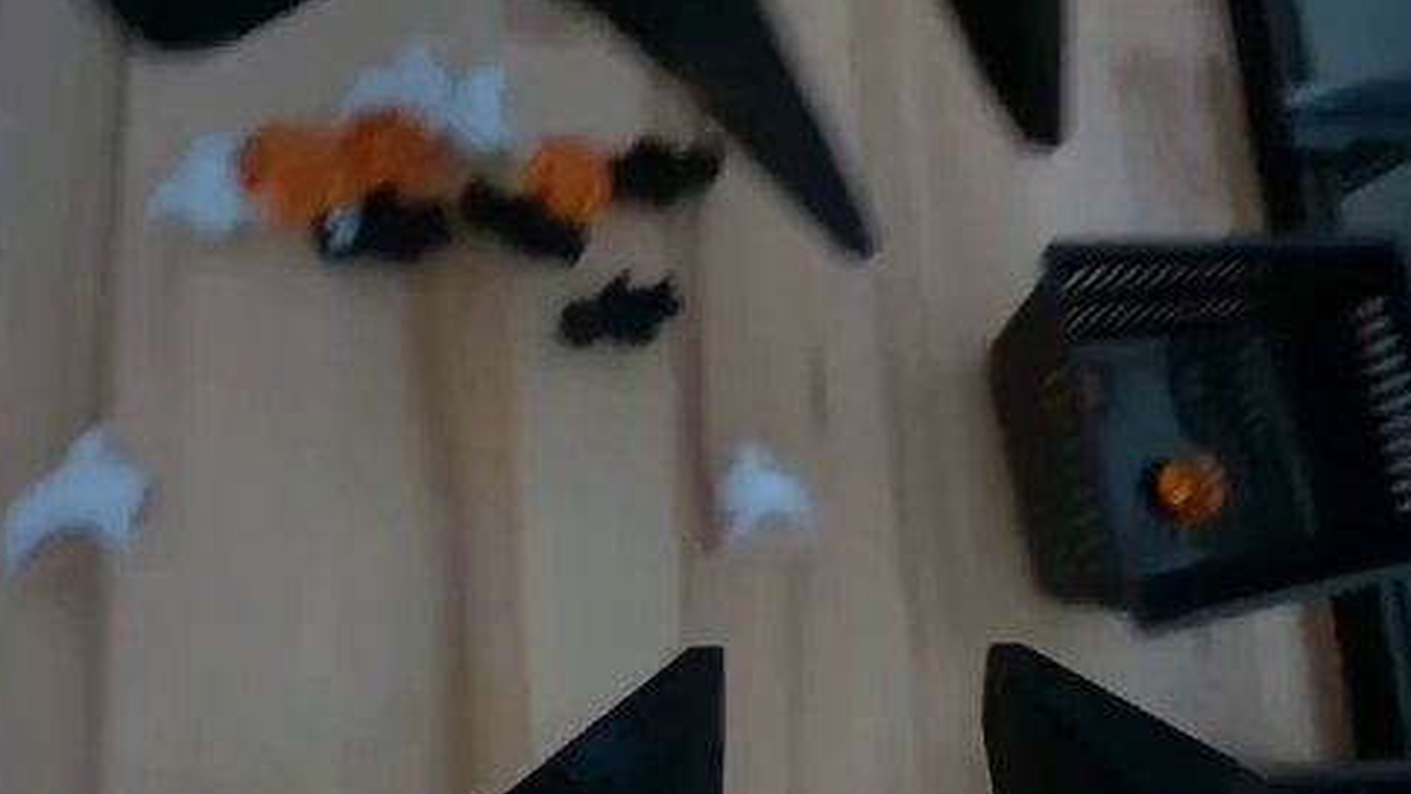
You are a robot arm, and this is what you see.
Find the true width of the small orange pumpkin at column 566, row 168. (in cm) 2.4 centimeters.
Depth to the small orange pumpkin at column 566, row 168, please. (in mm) 263 millimeters.
